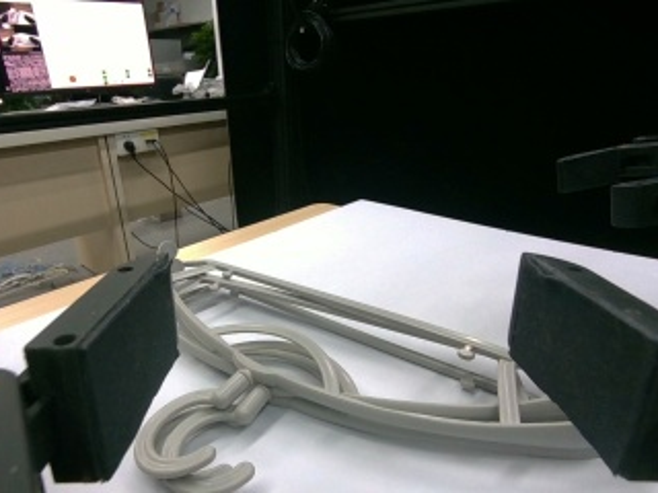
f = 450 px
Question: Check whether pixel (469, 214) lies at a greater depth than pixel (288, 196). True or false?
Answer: false

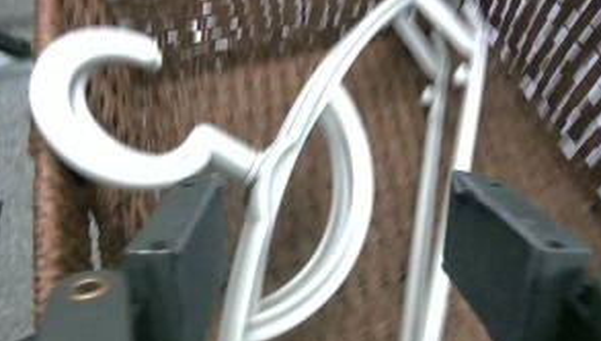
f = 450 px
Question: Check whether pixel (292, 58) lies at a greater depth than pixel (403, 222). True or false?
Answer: true

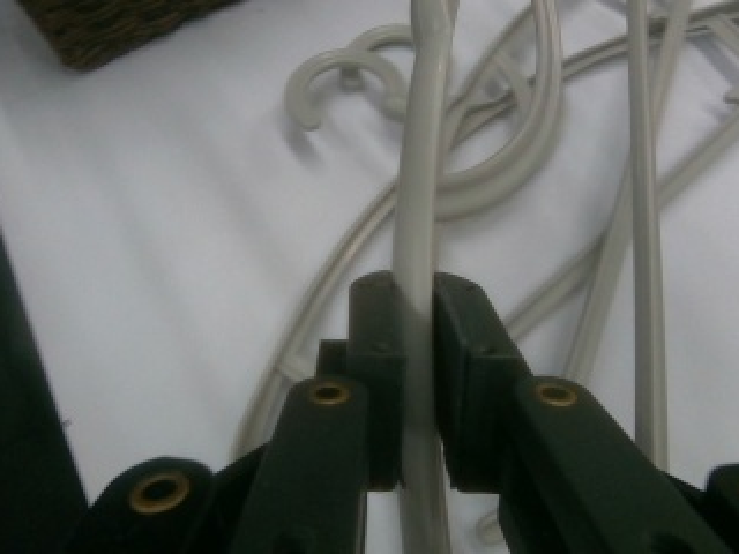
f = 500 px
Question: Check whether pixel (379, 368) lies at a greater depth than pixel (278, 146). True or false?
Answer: false

